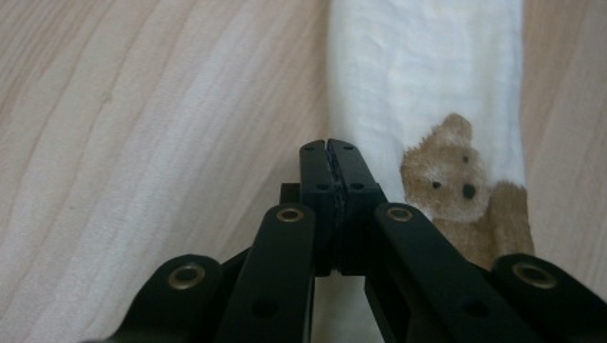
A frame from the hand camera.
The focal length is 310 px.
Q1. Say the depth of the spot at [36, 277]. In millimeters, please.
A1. 100 millimetres.

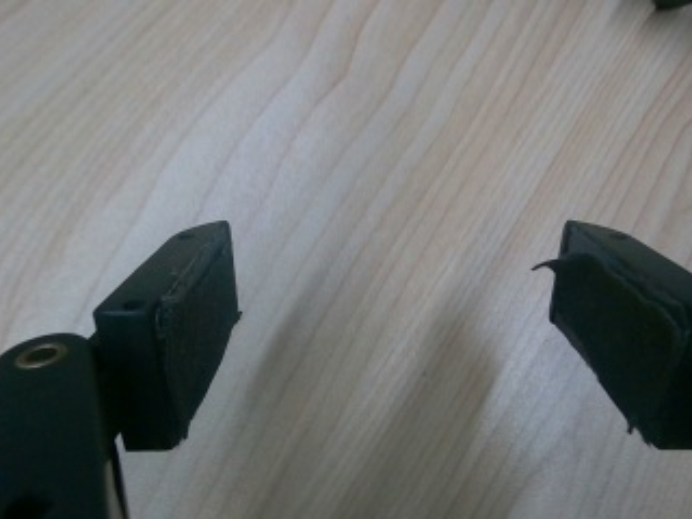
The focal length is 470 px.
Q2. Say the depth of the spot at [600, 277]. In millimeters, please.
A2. 84 millimetres.

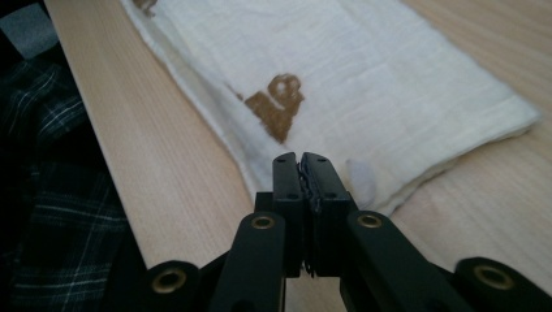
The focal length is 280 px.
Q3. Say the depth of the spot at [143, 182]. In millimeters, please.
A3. 149 millimetres.

